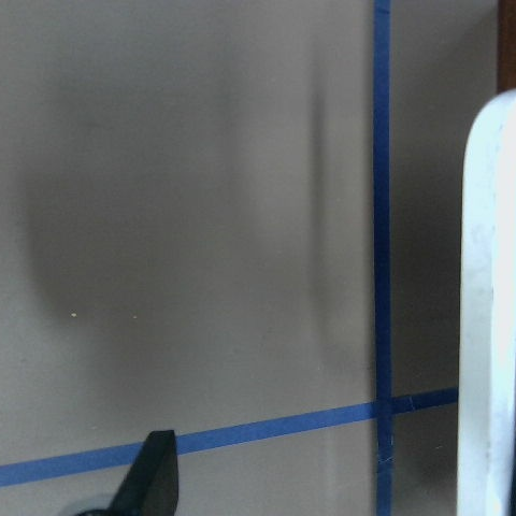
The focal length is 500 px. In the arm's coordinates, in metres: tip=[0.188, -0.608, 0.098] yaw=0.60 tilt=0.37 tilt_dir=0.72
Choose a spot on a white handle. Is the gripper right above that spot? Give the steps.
White handle: at (491, 321)
Going straight down, the gripper lands at: (240, 360)
Gap right in the picture ≈ 0.024 m
Gap up in the picture ≈ 0.044 m
Picture right, in the arm's axes = (cos(yaw), sin(yaw)) = (cos(0.60), sin(0.60)) = (0.825, 0.565)
Picture up, in the arm's axes = (-sin(yaw), cos(yaw)) = (-0.565, 0.825)
Move = gap right × picture right + gap up × picture up = 0.024 × (0.825, 0.565) + 0.044 × (-0.565, 0.825) = (-0.005, 0.050) m
Goal = tip + move = (0.188, -0.608) + (-0.005, 0.050) = (0.183, -0.558) m
Distance to move = √((-0.005)² + 0.050²) = 0.050 m
Lined up (within 0.02 m)? 0.050 ≥ 0.02, so no
